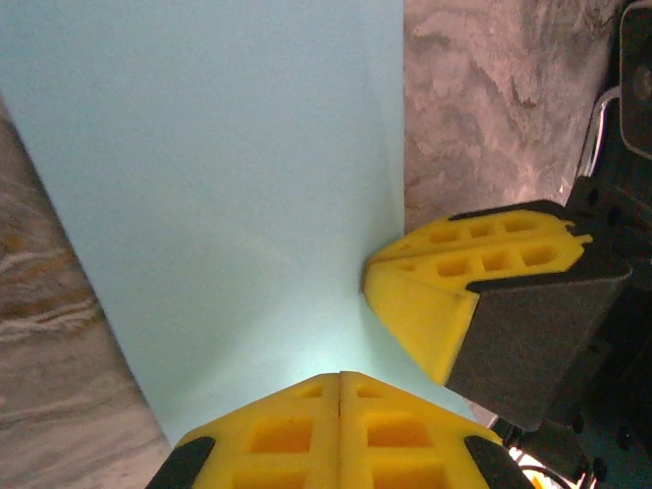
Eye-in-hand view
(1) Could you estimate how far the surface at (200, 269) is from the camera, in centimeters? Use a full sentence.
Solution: The range from the camera to the surface at (200, 269) is 8.9 cm.
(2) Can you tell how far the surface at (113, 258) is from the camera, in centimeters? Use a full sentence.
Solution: The camera sees the surface at (113, 258) at a depth of 7.5 cm.
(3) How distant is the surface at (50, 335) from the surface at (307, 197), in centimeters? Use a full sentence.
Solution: Going straight from the surface at (307, 197) to the surface at (50, 335) covers 6.4 cm.
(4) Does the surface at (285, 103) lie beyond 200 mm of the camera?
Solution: No
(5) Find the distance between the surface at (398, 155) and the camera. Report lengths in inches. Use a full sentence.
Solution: The z-distance from the camera to the surface at (398, 155) is 5.2 in.
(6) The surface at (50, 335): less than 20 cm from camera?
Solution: Yes
